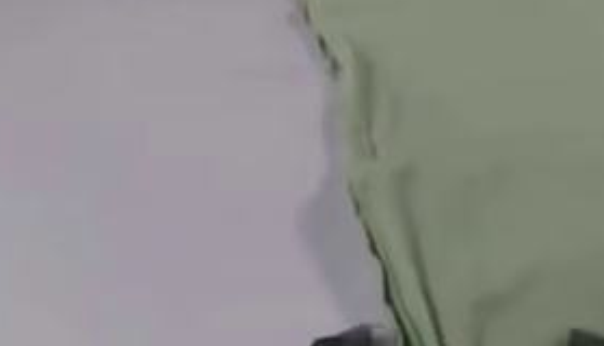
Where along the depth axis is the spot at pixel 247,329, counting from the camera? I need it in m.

Around 0.251 m.

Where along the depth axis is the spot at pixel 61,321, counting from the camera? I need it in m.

Around 0.260 m.

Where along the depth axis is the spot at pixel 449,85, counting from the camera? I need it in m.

Around 0.368 m.

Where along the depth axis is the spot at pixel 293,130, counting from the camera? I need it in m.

Around 0.349 m.

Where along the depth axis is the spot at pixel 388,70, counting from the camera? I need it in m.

Around 0.383 m.

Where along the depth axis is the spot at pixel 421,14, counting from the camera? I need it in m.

Around 0.441 m.

